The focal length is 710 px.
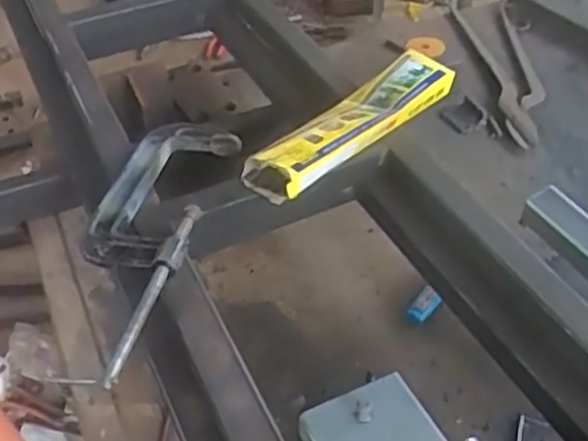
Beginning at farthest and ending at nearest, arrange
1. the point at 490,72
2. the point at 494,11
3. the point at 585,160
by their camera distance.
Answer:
1. the point at 494,11
2. the point at 490,72
3. the point at 585,160

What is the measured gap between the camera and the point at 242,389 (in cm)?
60.9

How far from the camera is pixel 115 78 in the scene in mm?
1095

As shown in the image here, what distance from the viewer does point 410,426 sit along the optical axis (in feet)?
1.761

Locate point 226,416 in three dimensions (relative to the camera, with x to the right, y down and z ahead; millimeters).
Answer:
(-55, 161, 583)

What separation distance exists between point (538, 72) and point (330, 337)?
2.153 ft

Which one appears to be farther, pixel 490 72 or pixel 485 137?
pixel 490 72

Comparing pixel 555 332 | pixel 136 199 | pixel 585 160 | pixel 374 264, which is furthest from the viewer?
pixel 585 160

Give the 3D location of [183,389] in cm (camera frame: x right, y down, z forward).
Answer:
(-10.0, 15.2, 64.2)

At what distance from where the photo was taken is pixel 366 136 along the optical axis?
82.0 cm

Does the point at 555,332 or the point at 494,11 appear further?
the point at 494,11

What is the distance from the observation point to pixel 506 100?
3.783 ft

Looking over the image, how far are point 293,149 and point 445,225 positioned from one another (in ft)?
0.605

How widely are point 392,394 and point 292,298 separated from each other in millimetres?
332

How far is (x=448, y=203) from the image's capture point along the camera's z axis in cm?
78.7

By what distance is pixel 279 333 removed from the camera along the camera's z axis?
0.847 meters

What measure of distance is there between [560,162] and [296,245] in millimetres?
425

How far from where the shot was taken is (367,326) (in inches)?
32.52

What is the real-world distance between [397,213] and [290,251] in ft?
0.555

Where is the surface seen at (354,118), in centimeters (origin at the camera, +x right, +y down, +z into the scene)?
(7.2, -12.3, 85.5)

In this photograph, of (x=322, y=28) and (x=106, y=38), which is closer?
(x=106, y=38)

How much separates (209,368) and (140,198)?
226 mm

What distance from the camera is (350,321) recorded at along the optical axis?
0.838 meters
